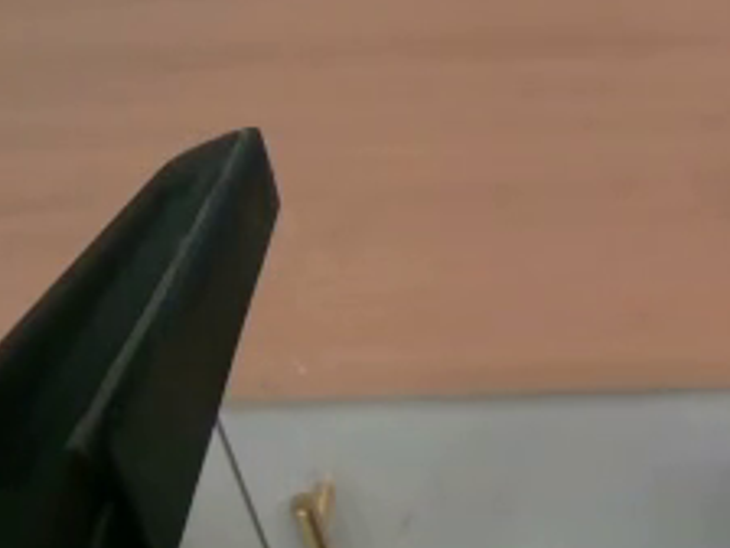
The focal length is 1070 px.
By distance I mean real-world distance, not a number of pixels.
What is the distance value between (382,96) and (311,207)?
103mm

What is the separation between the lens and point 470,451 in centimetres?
46.7

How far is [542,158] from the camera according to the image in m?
0.530

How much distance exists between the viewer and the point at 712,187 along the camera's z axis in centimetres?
49.0

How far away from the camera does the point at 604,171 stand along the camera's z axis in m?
0.513

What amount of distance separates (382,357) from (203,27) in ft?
1.086

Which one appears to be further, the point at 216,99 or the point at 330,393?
the point at 216,99

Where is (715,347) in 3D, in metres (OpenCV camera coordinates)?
(0.141, 0.030, 0.413)

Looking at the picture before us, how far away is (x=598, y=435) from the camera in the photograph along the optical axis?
451 mm

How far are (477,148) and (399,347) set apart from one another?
0.472ft

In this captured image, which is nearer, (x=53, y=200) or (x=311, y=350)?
(x=311, y=350)

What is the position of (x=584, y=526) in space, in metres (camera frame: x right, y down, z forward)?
(0.105, 0.121, 0.504)

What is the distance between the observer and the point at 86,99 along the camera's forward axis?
0.641m

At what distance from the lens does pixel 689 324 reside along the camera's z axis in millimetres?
425

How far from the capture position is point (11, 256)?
0.534 meters

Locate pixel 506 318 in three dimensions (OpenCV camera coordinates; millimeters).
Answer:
(60, 18, 446)

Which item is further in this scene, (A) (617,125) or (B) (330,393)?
(A) (617,125)

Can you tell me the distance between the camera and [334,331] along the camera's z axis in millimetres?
459

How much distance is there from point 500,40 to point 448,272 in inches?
8.36

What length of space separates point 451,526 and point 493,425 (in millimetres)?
82

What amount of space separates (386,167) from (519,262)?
0.340ft
